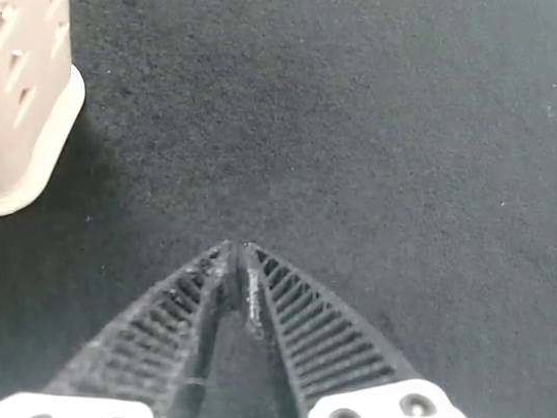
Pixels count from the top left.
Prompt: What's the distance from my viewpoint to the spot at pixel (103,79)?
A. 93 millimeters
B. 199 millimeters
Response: B

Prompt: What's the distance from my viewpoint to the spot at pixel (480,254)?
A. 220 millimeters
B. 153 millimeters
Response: A

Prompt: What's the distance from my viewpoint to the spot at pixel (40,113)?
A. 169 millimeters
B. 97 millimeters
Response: A

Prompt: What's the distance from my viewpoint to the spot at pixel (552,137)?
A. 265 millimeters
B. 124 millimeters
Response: A

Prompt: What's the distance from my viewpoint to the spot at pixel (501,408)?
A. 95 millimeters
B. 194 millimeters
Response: B

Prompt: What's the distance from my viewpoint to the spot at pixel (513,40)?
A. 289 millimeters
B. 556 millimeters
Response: A

